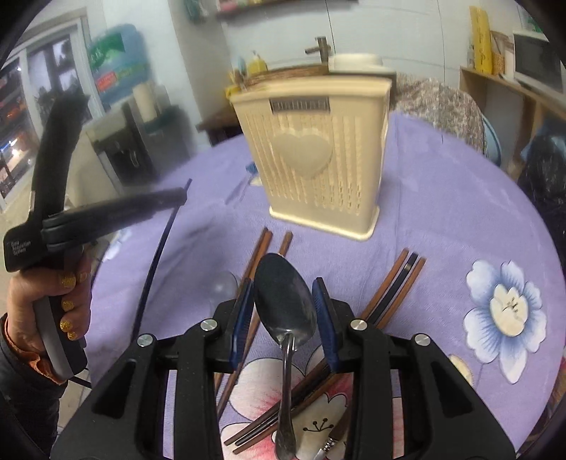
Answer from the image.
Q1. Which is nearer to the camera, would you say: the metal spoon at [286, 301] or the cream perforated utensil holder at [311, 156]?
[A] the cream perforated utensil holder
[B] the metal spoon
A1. [B]

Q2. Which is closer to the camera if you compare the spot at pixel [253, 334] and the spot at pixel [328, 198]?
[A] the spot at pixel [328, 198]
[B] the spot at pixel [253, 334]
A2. [B]

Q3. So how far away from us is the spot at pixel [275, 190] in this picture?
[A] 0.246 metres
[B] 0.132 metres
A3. [A]

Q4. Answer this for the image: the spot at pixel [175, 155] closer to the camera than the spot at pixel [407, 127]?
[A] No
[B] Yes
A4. [A]

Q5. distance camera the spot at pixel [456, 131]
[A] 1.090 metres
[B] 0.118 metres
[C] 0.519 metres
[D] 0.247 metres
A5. [C]

